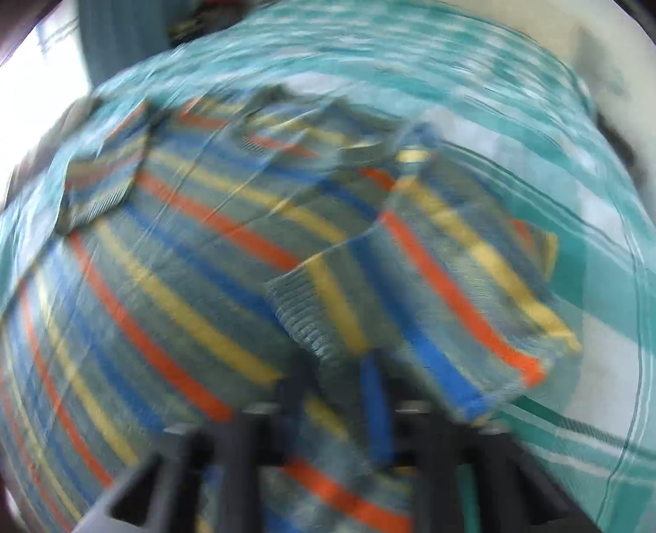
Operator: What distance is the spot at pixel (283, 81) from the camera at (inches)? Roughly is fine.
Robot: About 10 inches.
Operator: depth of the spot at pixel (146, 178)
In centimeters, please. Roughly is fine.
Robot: About 18 centimeters.
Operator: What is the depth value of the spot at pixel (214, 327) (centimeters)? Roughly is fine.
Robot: About 11 centimeters.
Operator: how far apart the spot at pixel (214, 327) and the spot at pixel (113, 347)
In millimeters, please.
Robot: About 65 millimeters.
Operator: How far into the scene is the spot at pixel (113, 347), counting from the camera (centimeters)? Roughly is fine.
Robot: About 10 centimeters.
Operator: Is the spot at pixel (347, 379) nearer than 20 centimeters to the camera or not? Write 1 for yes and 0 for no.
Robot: 1
